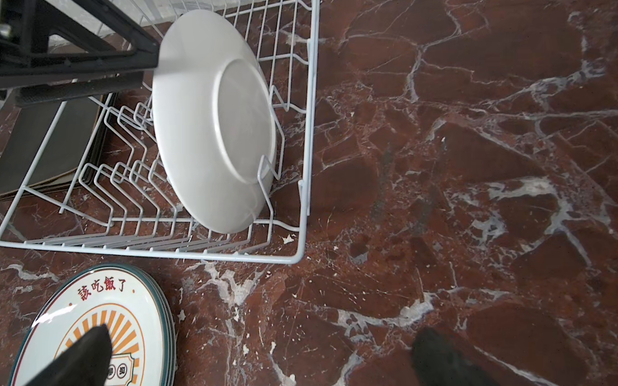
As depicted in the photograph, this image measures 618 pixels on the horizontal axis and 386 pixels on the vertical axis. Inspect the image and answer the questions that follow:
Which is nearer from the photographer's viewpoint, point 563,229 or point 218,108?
point 218,108

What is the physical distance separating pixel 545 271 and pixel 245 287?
26.8cm

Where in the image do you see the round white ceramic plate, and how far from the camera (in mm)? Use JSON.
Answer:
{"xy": [209, 128], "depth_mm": 237}

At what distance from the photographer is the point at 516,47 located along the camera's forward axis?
0.384 metres

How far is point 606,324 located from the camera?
28.1 centimetres

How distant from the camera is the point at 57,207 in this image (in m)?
0.427

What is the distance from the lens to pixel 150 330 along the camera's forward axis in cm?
31.2

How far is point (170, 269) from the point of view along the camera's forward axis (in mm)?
356

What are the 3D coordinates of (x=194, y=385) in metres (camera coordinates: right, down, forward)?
(-0.117, 0.180, 0.306)

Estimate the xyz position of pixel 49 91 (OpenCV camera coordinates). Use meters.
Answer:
(-0.171, -0.062, 0.171)

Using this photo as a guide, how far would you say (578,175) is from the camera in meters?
0.323

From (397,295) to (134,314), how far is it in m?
0.275

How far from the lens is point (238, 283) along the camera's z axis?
13.25 inches

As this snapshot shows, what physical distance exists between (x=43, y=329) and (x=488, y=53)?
604mm

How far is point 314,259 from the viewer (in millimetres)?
333

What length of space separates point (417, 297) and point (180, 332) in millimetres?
245

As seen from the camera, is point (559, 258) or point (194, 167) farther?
point (559, 258)
